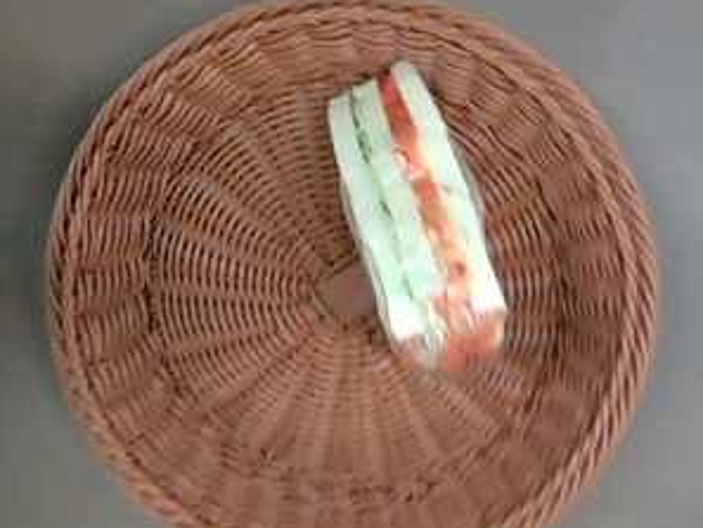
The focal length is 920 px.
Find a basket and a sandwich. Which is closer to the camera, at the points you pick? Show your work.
Basket: at (185, 344), depth ≈ 48.7 cm
Sandwich: at (417, 214), depth ≈ 38.1 cm
Compare the depths: 38.1 < 48.7
Closer: sandwich
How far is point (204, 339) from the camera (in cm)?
48.5
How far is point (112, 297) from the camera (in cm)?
46.7
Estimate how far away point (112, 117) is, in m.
0.426
